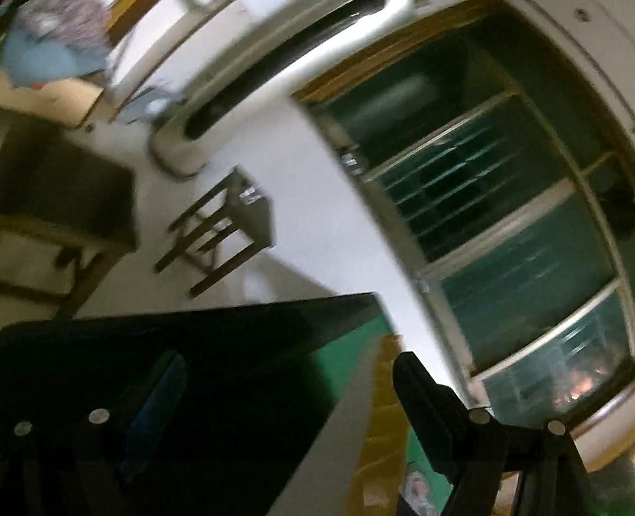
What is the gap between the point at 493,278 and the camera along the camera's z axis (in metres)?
1.461

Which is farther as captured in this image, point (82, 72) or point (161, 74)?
point (161, 74)

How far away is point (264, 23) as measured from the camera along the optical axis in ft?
4.865

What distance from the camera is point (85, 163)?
0.588 metres

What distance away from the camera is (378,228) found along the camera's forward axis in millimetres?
1549

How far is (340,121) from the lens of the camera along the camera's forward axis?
1.827 meters

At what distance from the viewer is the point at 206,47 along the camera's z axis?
1401mm

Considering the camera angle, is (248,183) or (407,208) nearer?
(248,183)

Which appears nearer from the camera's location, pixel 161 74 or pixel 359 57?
pixel 161 74

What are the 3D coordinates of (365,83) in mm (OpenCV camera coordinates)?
(347, -1177, 1792)

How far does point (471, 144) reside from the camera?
156.7cm

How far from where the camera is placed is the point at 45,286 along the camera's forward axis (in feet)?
2.457

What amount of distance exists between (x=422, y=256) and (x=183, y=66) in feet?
5.924

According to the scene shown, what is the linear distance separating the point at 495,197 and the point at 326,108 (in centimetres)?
119.9

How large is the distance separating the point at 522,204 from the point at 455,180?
0.435 m

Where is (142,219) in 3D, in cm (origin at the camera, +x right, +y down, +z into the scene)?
(-83.8, -19.5, 128.3)

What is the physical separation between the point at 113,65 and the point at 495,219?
2242 mm
